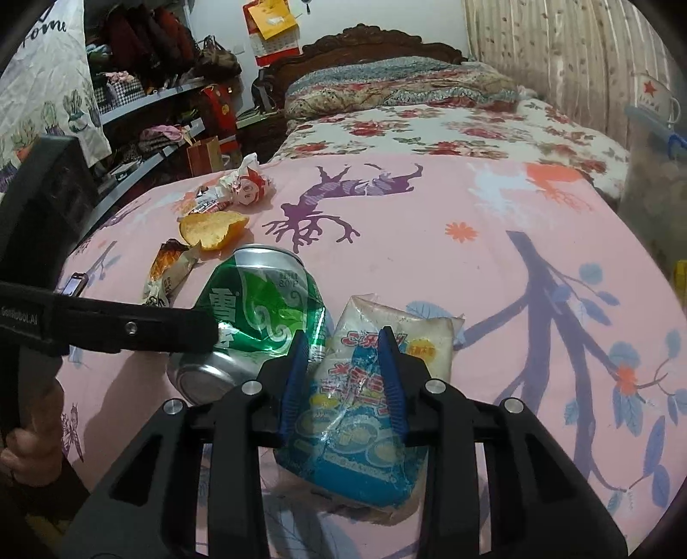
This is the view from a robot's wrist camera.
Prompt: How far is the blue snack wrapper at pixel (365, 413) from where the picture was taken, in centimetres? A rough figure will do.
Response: It's roughly 10 cm from the lens.

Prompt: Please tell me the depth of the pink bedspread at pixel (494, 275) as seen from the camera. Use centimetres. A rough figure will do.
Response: Around 19 cm.

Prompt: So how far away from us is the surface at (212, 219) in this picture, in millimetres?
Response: It's 287 mm away.

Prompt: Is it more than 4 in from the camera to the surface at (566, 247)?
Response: Yes

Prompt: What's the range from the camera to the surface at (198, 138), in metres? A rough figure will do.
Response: That's 1.56 m.

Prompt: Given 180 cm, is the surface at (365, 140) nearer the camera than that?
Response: Yes

